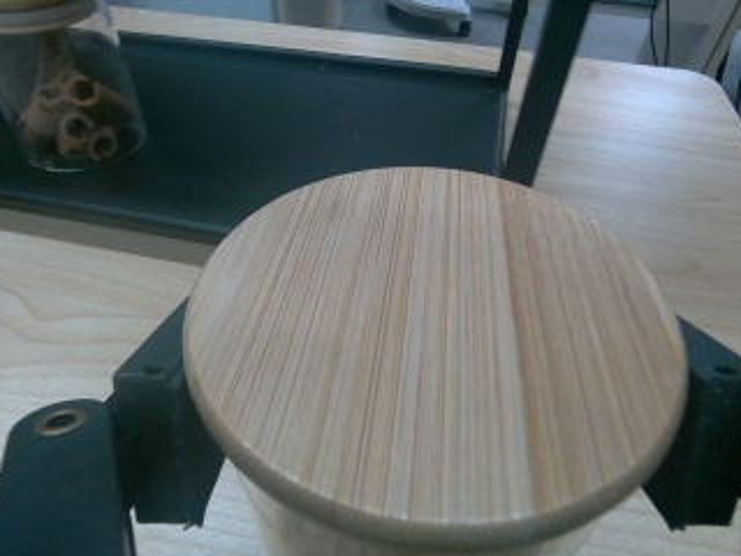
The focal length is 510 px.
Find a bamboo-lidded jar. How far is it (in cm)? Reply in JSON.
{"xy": [436, 357], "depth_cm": 6.7}
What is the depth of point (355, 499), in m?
0.053
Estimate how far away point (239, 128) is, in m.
0.335
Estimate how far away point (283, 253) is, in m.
0.082
